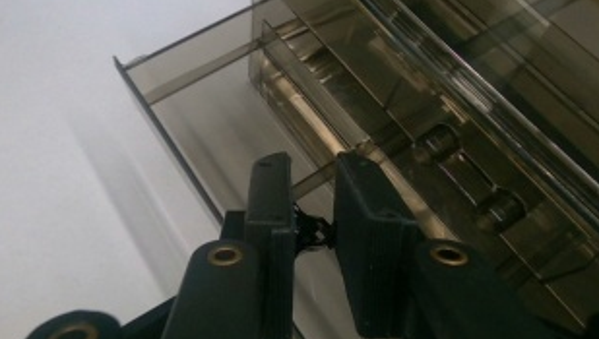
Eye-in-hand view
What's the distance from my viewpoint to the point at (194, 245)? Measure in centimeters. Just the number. 19.3
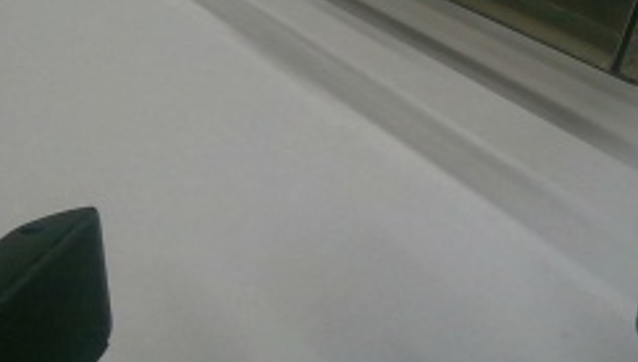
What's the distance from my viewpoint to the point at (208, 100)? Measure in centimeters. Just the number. 20.3
